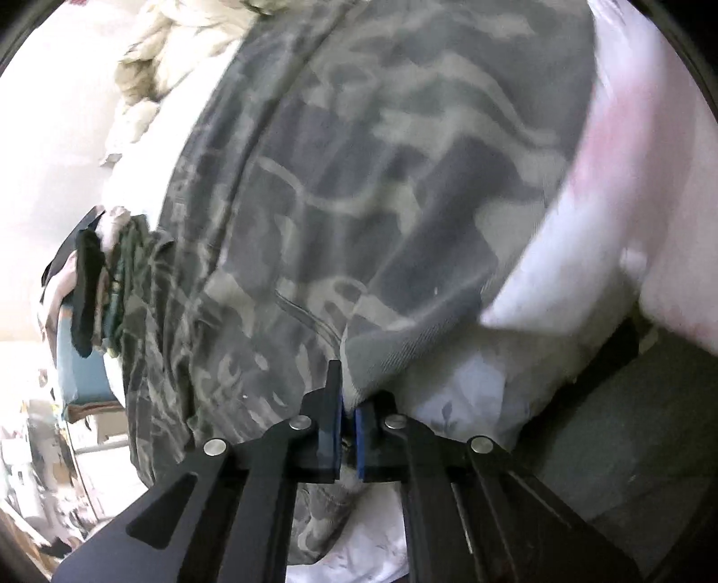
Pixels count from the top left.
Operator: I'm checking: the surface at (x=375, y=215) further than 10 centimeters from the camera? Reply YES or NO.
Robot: YES
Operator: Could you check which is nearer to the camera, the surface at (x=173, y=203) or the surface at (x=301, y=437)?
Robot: surface at (x=301, y=437)
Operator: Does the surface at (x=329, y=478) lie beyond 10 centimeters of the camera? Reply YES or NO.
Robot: NO
